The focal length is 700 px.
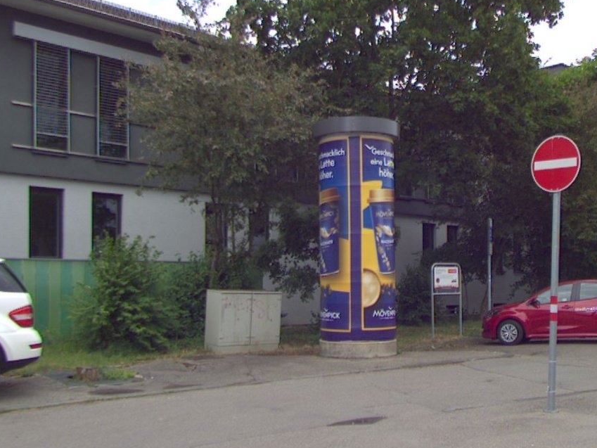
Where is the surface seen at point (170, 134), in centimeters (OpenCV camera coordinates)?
(-233, -156, 1322)

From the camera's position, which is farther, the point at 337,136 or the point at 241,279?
the point at 241,279

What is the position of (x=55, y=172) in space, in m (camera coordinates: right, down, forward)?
(-5.69, -1.15, 17.12)

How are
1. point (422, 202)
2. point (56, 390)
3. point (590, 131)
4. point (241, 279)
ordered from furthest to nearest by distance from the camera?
1. point (422, 202)
2. point (590, 131)
3. point (241, 279)
4. point (56, 390)

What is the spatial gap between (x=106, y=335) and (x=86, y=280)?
1.99 m

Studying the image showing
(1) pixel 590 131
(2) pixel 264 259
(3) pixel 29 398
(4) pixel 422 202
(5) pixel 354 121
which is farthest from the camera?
(4) pixel 422 202

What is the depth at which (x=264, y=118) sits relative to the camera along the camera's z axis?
1288 cm

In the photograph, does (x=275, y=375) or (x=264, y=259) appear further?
(x=264, y=259)

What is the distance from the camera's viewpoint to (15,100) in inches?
656

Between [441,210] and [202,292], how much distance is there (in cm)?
1022

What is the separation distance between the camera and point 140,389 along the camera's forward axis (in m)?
9.36

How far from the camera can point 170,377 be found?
10560mm

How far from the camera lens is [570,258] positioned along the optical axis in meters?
23.7

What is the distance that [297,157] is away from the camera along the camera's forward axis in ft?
47.0

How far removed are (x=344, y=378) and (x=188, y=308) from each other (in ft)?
19.5

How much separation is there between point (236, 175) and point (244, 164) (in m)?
0.40

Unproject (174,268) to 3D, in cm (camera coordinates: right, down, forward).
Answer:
(-270, 95, 1559)

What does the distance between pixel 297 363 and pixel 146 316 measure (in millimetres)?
3157

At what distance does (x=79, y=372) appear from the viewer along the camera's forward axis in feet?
34.1

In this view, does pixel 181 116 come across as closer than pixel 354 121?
No

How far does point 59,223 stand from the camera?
17.3 m

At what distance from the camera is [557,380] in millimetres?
9536

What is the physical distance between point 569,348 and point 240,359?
6.95 meters
